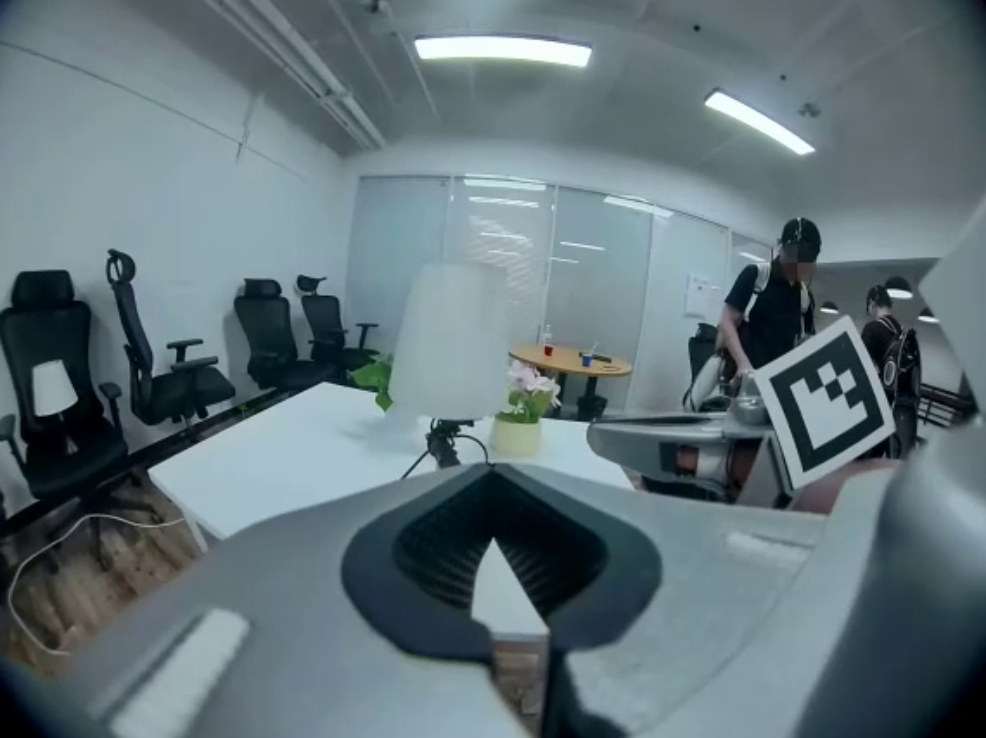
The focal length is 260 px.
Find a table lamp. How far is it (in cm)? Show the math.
Pixel: (447, 344)
Opposite edges: (449, 261), (449, 419)
Apparent span = 419 - 261 = 158 px
Actual span ~ 16.5 cm
Depth = focal length * actual span / apparent span = 260 * 16.5 / 158 = 27.2 cm
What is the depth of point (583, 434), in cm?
67.3
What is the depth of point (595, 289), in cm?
248.8
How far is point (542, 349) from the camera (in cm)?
205.1
